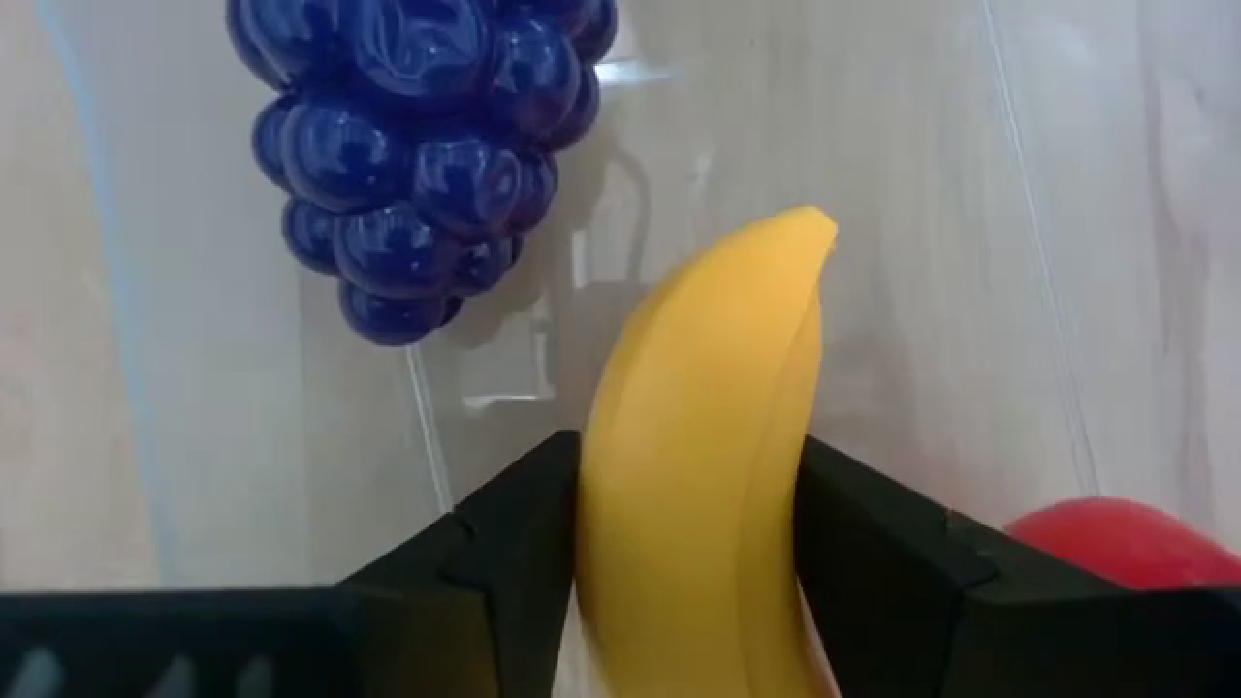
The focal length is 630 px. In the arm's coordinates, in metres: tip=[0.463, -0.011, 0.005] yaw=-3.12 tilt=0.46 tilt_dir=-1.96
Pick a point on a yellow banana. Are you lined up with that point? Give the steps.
Yellow banana: at (704, 398)
Going straight down, the gripper lands at: (683, 464)
Error right in the picture ≈ -0.005 m (measured parallel to the ground, though from here the point appears right of the landing spot)
Error up in the picture ≈ 0.012 m
Picture right, in the arm's axes = (cos(yaw), sin(yaw)) = (cos(-3.12), sin(-3.12)) = (-1.000, -0.022)
Picture up, in the arm's axes = (-sin(yaw), cos(yaw)) = (0.022, -1.000)
Move = error right · picture right + error up · picture up = -0.005 · (-1.000, -0.022) + 0.012 · (0.022, -1.000) = (0.005, -0.012) m
Goal = tip + move = (0.463, -0.011) + (0.005, -0.012) = (0.468, -0.023) m
Distance to move = √(0.005² + (-0.012)²) = 0.013 m
Lined up (within 0.02 m)? 0.013 < 0.02, so yes
